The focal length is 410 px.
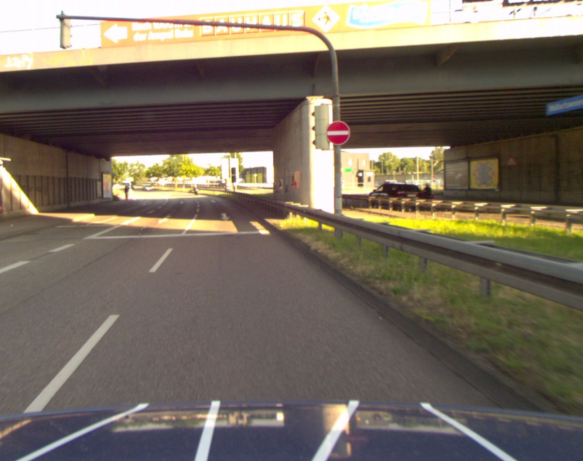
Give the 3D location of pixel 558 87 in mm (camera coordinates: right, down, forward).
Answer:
(9825, -5494, 17333)

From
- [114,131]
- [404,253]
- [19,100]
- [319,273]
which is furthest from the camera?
[114,131]

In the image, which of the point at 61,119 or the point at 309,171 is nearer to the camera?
the point at 309,171

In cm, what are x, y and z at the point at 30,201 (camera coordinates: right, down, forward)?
(-1607, -168, 2248)

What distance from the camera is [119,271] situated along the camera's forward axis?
27.0 feet

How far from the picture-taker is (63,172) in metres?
27.9

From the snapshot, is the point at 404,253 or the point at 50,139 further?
the point at 50,139

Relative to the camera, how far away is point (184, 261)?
370 inches

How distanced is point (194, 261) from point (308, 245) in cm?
276

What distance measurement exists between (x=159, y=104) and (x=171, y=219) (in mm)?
6774

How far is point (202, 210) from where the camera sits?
27293 millimetres

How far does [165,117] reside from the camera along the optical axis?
62.7 ft

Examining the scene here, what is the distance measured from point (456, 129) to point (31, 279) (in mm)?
28678

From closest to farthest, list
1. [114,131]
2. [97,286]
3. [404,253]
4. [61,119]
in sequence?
1. [404,253]
2. [97,286]
3. [61,119]
4. [114,131]

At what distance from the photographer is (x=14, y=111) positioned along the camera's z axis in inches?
626

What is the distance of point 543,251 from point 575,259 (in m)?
0.64

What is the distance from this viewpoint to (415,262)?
543 centimetres

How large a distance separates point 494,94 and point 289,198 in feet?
30.6

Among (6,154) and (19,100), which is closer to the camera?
(19,100)

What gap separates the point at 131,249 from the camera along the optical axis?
11326mm

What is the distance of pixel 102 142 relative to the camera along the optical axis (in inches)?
1102

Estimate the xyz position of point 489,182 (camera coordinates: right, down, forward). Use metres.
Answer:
(15.90, -4.17, 37.65)

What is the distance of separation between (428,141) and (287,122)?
22097 millimetres
